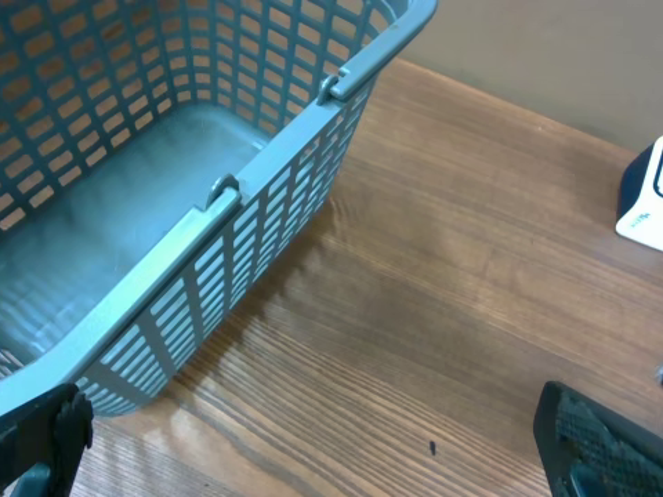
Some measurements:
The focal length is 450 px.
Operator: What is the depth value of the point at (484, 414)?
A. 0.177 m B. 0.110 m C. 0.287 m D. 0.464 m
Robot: D
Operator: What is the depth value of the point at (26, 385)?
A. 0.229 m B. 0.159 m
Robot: B
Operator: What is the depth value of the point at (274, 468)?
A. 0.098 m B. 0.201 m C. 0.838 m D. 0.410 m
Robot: D
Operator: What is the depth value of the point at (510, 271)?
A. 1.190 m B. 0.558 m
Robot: B
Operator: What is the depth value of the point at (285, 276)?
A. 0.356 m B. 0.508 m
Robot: B
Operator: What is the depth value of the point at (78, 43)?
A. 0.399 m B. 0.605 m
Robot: A
